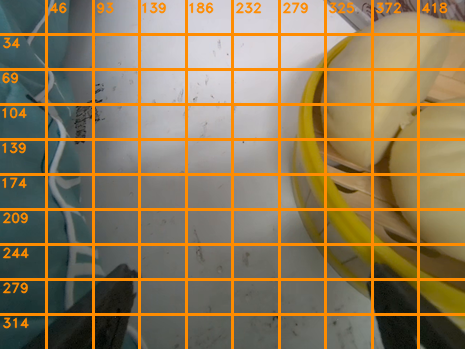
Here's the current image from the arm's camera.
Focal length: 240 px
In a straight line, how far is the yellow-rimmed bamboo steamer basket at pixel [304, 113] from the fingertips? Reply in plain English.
It's 0.082 meters.
